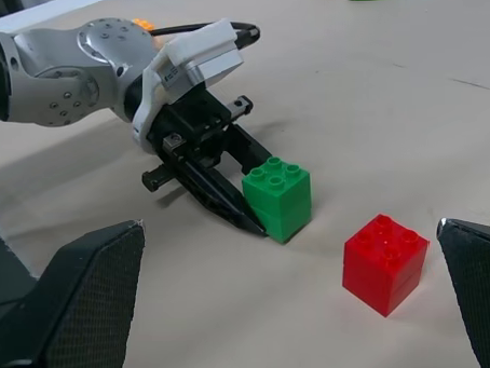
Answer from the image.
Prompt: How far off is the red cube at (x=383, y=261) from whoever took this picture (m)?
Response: 0.210 m

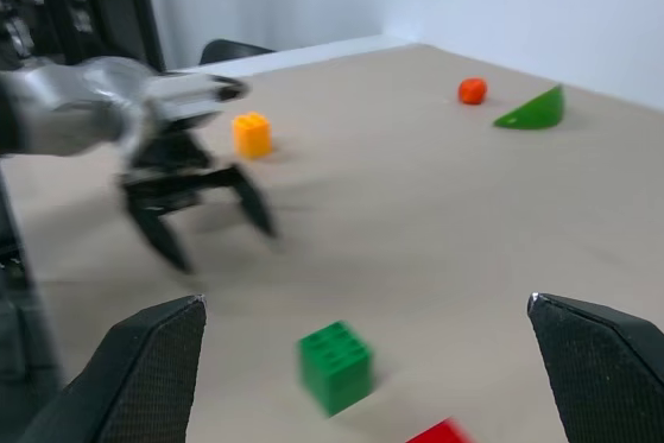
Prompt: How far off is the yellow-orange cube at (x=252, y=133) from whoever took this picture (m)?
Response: 0.503 m

